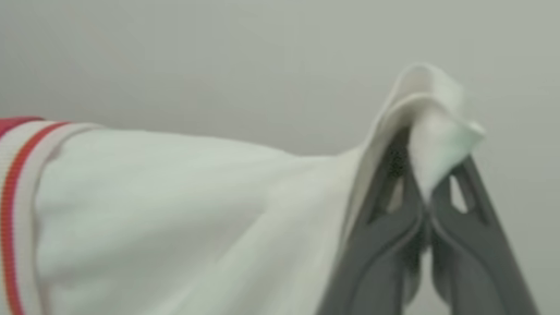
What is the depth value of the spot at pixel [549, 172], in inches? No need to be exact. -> It's 15 in away.
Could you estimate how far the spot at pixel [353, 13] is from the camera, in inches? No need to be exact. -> Depth: 14 in.
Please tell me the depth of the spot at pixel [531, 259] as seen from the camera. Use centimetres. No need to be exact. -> Roughly 42 cm from the viewpoint.
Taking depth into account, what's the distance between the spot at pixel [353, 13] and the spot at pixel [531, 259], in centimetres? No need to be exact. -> About 25 cm, straight-line.
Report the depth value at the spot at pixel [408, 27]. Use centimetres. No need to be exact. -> Close to 36 cm.
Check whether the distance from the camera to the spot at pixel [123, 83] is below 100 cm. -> yes
